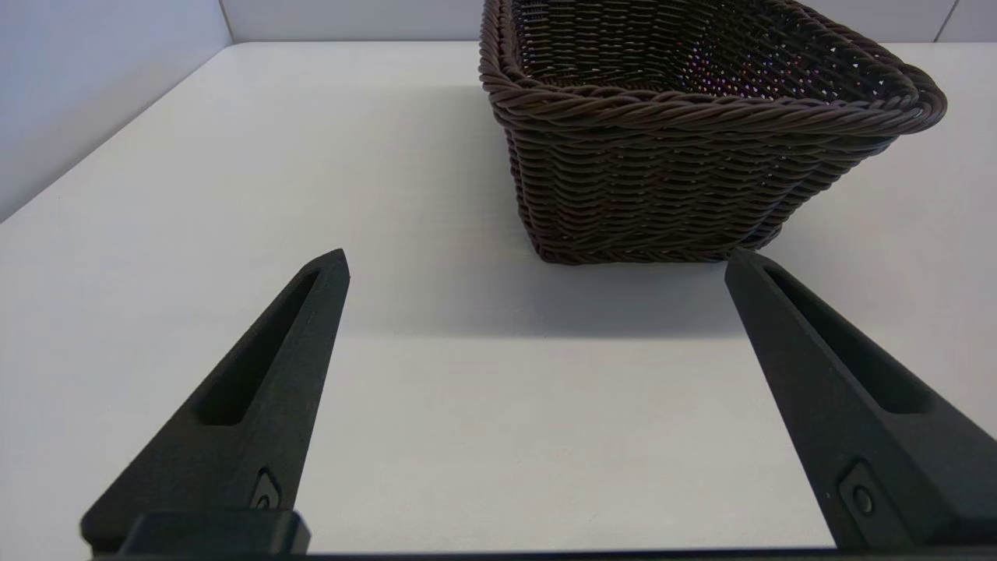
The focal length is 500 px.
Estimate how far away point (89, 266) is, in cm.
28.7
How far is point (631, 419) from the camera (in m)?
0.210
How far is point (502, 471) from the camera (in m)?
0.193
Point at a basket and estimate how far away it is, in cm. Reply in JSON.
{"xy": [686, 186], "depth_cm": 23.3}
